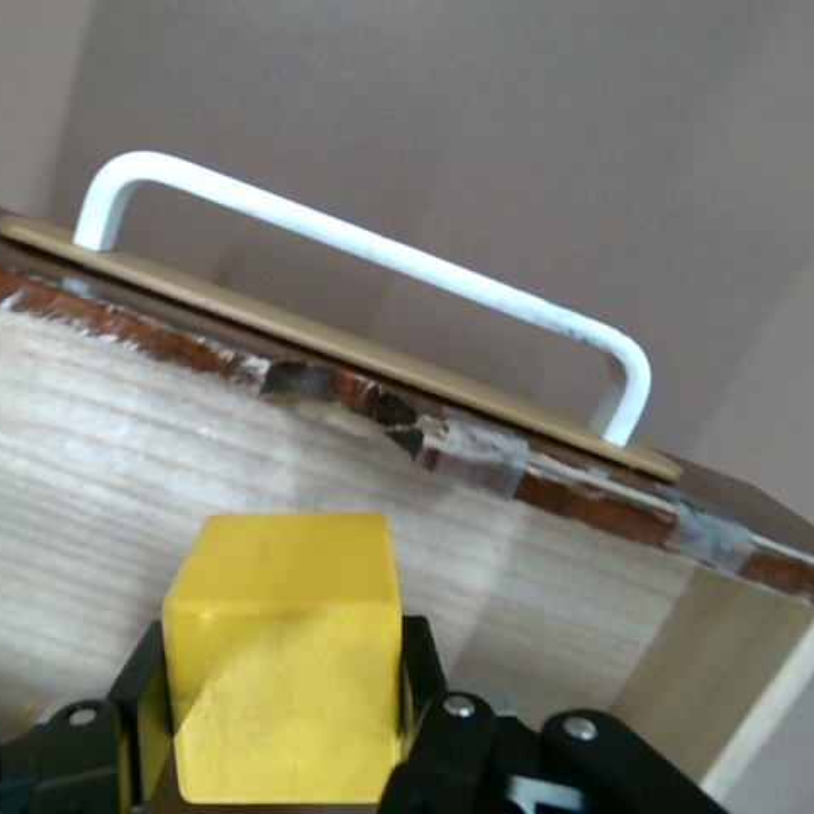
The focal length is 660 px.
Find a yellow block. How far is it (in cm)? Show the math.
Pixel: (284, 609)
Opposite edges: (167, 658), (399, 658)
Size in pixels = 399 - 167 = 232 px
Real size ~ 4.8 cm
Distance from the camera = focal length * real size / size in pixels = 660 * 4.8 / 232 = 13.7 cm
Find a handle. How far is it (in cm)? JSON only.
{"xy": [619, 411], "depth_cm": 18.8}
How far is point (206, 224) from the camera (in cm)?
31.8
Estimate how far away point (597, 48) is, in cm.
28.7
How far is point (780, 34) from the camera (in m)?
0.284
